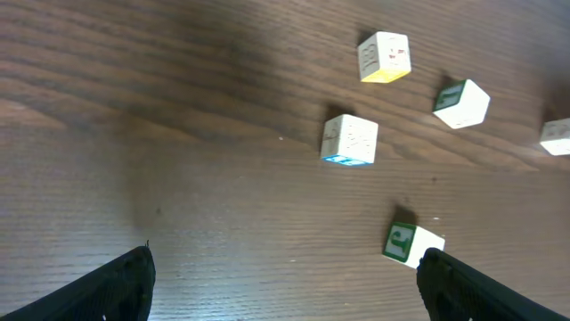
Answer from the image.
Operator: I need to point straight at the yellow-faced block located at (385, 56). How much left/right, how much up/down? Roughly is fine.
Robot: right: 0.08 m, up: 0.05 m
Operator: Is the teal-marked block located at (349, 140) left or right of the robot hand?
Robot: right
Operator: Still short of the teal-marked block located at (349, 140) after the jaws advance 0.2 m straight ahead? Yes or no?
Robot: no
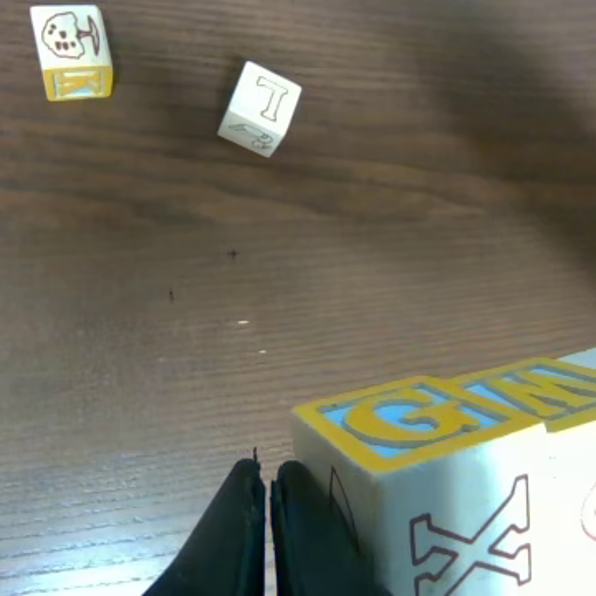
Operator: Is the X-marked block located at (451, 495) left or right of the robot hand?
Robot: right
